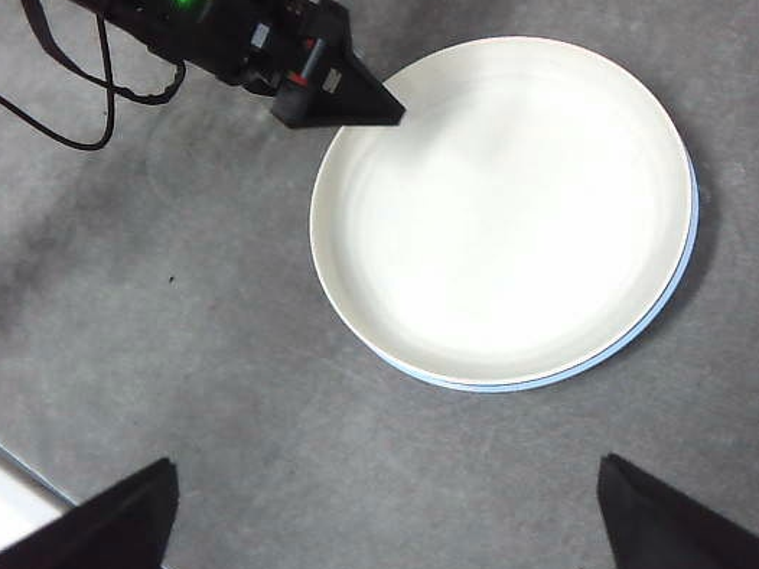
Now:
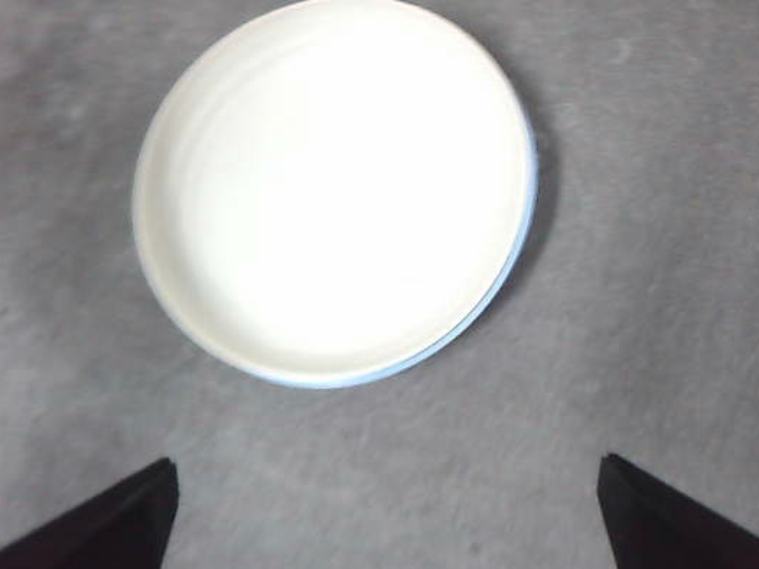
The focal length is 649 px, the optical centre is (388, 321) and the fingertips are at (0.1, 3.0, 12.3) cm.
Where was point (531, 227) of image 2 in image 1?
[684, 274]
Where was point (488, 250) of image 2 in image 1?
[636, 288]
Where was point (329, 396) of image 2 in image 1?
[457, 401]
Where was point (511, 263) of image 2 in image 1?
[661, 304]
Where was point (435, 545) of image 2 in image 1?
[542, 561]
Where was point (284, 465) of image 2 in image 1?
[405, 457]
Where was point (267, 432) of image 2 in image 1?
[393, 424]
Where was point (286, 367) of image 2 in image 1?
[422, 365]
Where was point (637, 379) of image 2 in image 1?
out of view
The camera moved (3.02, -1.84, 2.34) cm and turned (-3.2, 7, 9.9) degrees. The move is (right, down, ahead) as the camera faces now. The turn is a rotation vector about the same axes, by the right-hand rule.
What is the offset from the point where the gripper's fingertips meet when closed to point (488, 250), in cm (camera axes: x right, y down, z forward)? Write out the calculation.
Same point in image 1: (636, 288)
Lens distortion: small
With the camera's turn undone = (636, 288) rotated by (3.2, -7, -9.9) degrees = (538, 219)
Shift in x = 538 - 488 = 50 px
Pixels from centre = 538 - 388 = 150 px
Depth = (focal length * move right - pixels from centre * move ahead) / shift = (649 * 3.02 - 150 * 2.34) / 50 = (1959.98 - 351) / 50 = 1608.98 / 50 = 32.2 cm
Right of the camera = (x - centre x) * depth / focal length = (488 - 388) * 32.2 / 649 = 5.0 cm
Down from the camera = (y - centre y) * depth / focal length = (250 - 321) * 32.2 / 649 = -3.5 cm
Offset = (right, down, depth) - fingertips = (5.0, -3.5, 32.2) - (0.1, 3.0, 12.3) = (4.9, -6.5, 19.9) cm
Between the fingers? no
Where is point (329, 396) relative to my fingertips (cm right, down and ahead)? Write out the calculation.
Same point in image 1: (457, 401)
Lens distortion: small
With the camera's turn undone = (457, 401) rotated by (3.2, -7, -9.9) degrees = (387, 358)
Shift in x = 387 - 329 = 58 px
Pixels from centre = 387 - 388 = -1 px
Depth = (focal length * move right - pixels from centre * move ahead) / shift = (649 * 3.02 - (-1) * 2.34) / 58 = (1959.98 - (-2.34)) / 58 = 1962.32 / 58 = 33.8 cm
Right of the camera = (x - centre x) * depth / focal length = (329 - 388) * 33.8 / 649 = -3.1 cm
Down from the camera = (y - centre y) * depth / focal length = (396 - 321) * 33.8 / 649 = 3.9 cm
Offset = (right, down, depth) - fingertips = (-3.1, 3.9, 33.8) - (0.1, 3.0, 12.3) = (-3.2, 0.9, 21.5) cm
Between the fingers? no
